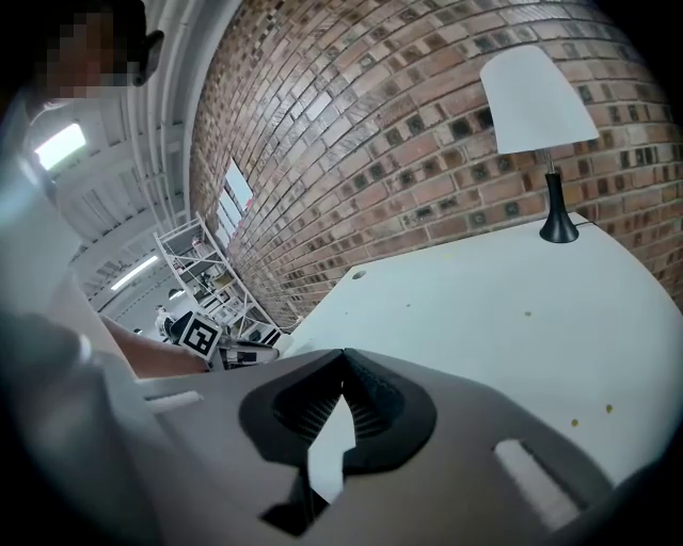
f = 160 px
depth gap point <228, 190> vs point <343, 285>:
347 mm.
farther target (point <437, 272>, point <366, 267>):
Point <366, 267>.
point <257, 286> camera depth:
1631 mm.
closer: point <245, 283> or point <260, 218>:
Point <260, 218>.
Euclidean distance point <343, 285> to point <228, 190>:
1098 mm.
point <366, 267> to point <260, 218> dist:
733 mm.
